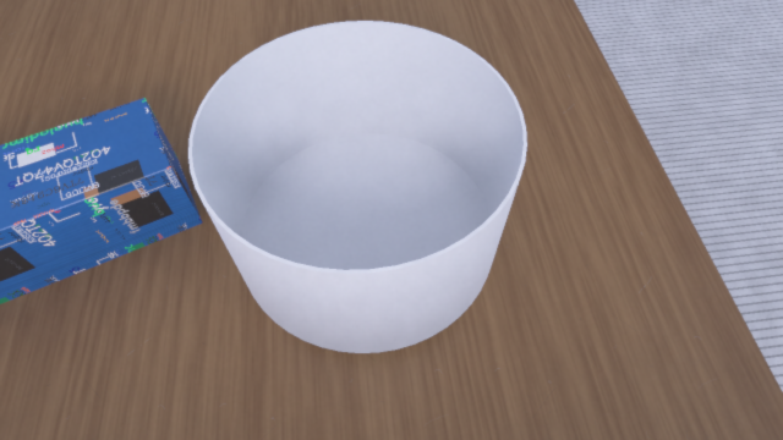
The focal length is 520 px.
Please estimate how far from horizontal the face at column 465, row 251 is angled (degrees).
approximately 90°

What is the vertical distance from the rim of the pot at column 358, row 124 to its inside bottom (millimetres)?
approximately 141 millimeters

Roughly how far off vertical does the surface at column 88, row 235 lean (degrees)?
approximately 0°

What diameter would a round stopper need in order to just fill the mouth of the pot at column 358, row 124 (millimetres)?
approximately 243 millimeters

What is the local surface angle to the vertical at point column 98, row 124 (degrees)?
approximately 90°

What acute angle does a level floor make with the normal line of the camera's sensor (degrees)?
approximately 57°

